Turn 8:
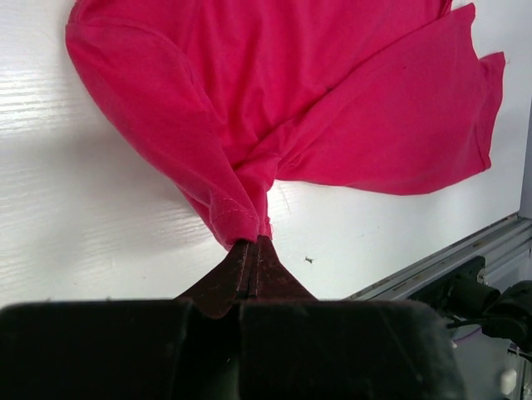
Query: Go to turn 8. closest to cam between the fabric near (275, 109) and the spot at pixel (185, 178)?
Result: the spot at pixel (185, 178)
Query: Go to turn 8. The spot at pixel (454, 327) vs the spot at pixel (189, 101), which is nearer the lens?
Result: the spot at pixel (189, 101)
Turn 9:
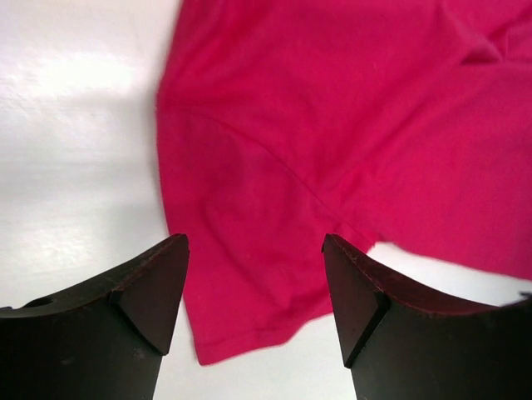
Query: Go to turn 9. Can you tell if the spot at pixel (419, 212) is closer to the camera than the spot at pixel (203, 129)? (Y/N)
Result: N
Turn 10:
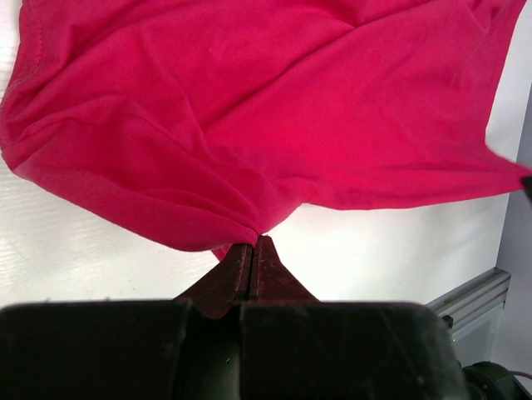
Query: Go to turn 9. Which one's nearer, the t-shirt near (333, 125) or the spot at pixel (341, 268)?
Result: the spot at pixel (341, 268)
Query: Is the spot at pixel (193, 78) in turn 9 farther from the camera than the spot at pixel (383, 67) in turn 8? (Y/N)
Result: N
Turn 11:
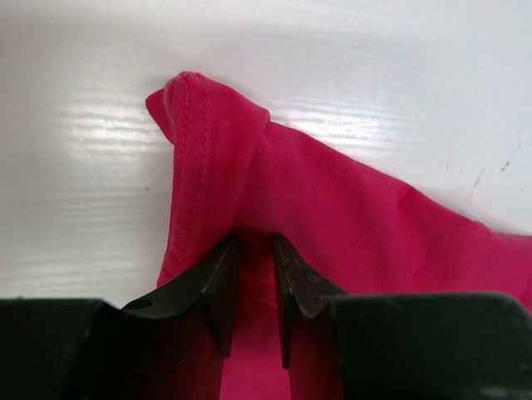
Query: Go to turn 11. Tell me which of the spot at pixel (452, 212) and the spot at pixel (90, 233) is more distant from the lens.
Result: the spot at pixel (452, 212)
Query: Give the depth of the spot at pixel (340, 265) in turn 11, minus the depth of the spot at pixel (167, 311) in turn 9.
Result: 40 mm
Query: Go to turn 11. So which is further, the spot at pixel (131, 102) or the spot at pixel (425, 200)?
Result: the spot at pixel (425, 200)
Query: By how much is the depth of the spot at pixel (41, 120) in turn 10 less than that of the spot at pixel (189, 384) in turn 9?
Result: 81 mm
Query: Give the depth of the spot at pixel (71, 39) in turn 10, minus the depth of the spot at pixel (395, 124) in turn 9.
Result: -74 mm
